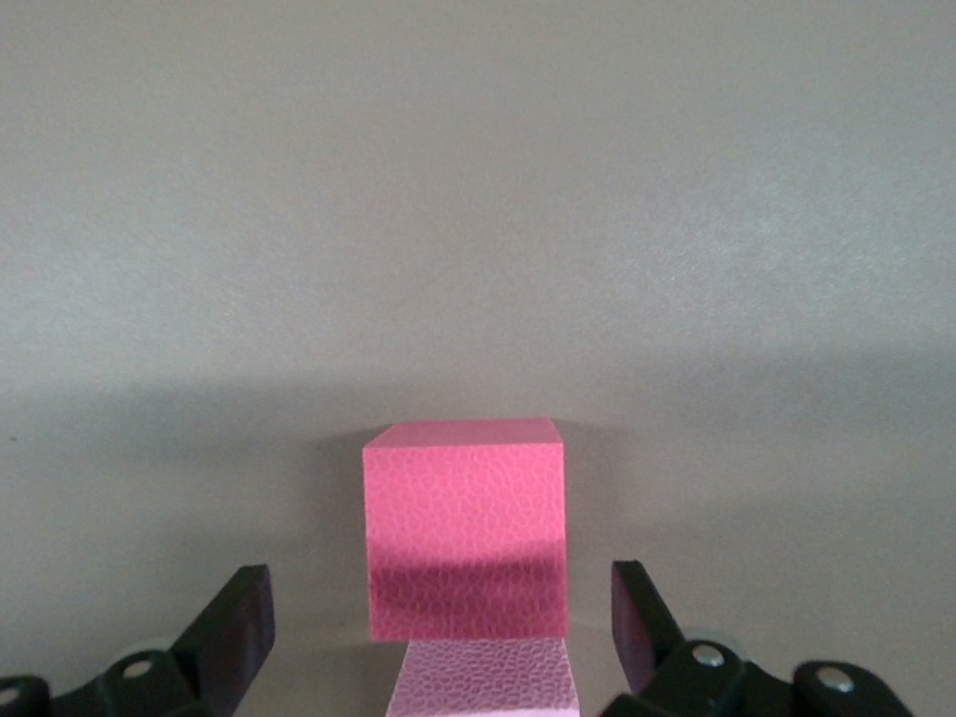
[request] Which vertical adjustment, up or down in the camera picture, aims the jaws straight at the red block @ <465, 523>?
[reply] up
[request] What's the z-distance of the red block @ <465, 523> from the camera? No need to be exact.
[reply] approximately 17 cm
